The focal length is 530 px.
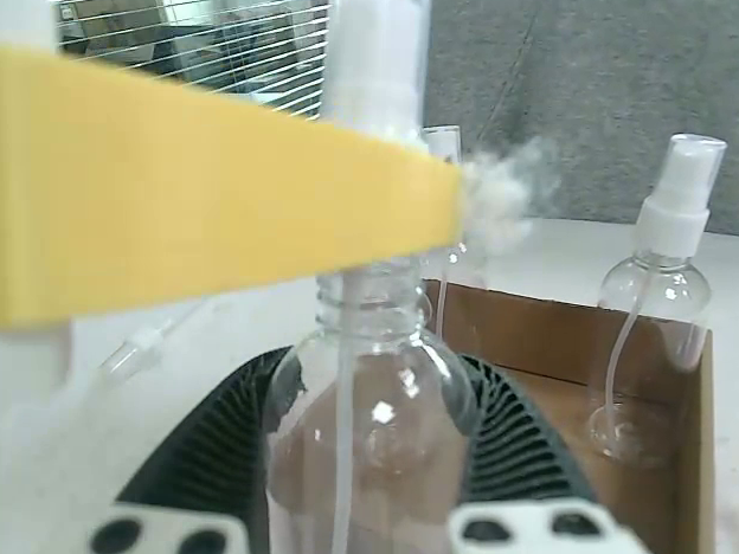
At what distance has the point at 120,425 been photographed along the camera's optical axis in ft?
1.145

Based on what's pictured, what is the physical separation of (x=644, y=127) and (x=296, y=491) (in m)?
0.472

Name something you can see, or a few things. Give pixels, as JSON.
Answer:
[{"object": "clear held bottle", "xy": [372, 394]}]

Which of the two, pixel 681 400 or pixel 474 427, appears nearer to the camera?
pixel 474 427

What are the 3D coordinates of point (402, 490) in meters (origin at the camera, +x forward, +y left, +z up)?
(0.101, -0.006, -0.040)

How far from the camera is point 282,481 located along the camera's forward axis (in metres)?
0.102

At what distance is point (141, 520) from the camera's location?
77mm

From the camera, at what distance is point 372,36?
83 mm

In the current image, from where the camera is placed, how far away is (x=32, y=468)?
0.323 meters

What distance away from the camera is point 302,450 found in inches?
3.97

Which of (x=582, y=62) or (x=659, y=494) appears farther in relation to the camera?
(x=582, y=62)

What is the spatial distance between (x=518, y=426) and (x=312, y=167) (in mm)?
61

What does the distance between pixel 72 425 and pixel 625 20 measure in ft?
1.664

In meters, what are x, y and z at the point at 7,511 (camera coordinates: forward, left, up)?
(0.297, 0.200, -0.130)

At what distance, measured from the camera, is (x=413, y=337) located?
0.105m

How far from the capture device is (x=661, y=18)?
42.1 cm

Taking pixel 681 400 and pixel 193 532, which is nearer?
pixel 193 532

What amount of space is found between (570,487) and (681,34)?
1.510ft
